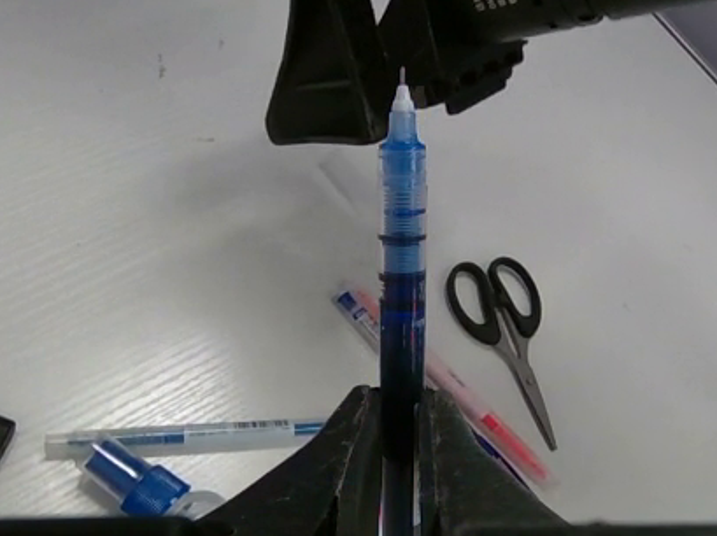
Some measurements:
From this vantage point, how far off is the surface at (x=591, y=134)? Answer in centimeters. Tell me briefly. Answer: From where the picture was taken, the surface at (x=591, y=134) is about 51cm away.
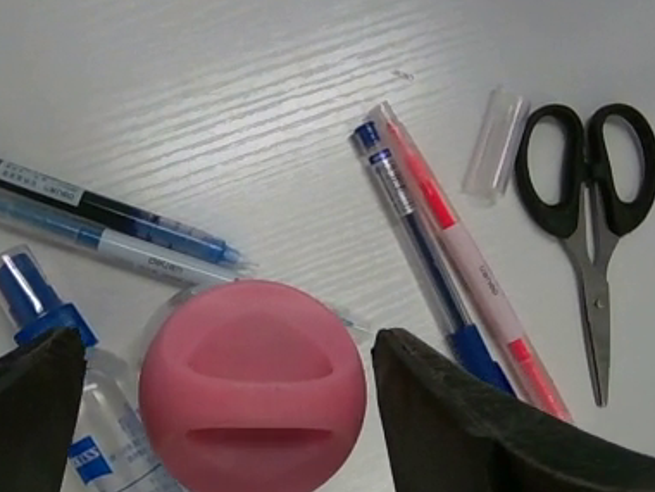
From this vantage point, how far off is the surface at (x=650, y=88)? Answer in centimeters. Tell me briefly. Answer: From where the picture was taken, the surface at (x=650, y=88) is about 29cm away.
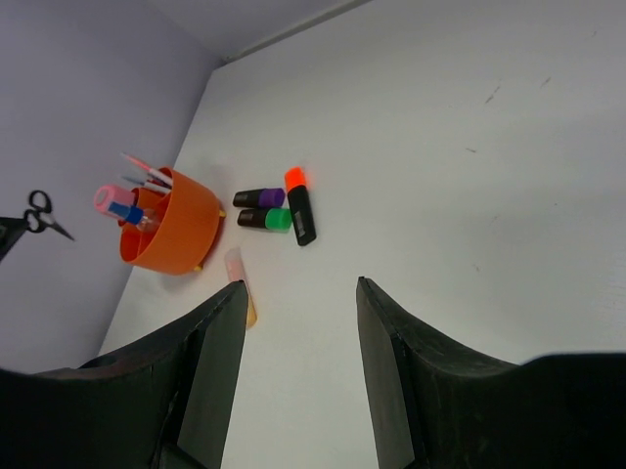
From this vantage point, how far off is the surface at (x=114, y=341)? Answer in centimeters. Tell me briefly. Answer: From where the picture was taken, the surface at (x=114, y=341) is about 70cm away.
